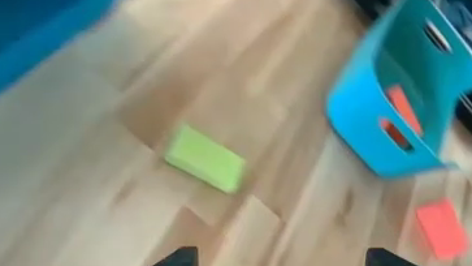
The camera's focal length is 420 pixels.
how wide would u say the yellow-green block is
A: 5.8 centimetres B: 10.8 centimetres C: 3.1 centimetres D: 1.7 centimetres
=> C
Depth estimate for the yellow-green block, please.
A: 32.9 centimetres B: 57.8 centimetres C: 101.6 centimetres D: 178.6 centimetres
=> A
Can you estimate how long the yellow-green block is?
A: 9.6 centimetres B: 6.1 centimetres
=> B
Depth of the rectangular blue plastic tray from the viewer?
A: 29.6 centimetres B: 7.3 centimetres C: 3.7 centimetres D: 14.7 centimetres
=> A
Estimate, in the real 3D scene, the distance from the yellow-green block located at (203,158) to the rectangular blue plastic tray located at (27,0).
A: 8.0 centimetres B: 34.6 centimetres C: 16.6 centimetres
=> C
